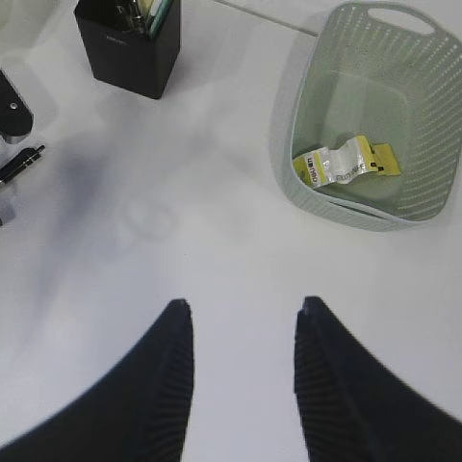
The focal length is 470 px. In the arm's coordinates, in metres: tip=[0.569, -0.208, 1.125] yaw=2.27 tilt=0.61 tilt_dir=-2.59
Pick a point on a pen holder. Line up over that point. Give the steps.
Pen holder: pixel (133, 62)
Going straight down, the gripper lands at: (198, 302)
Gap right in the image ≈ -0.064 m
Gap up in the image ≈ 0.224 m
Image right, in the arm's axes = (cos(yaw), sin(yaw)) = (cos(2.27), sin(2.27)) = (-0.644, 0.765)
Image up, in the arm's axes = (-sin(yaw), cos(yaw)) = (-0.765, -0.644)
Move = gap right × image right + gap up × image up = -0.064 × (-0.644, 0.765) + 0.224 × (-0.765, -0.644) = (-0.130, -0.193) m
New position = tip + move = (0.569, -0.208) + (-0.130, -0.193) = (0.439, -0.401) m
Length of the move = √((-0.130)² + (-0.193)²) = 0.233 m
Already lined up (within 0.02 m)? 0.233 ≥ 0.02, so no
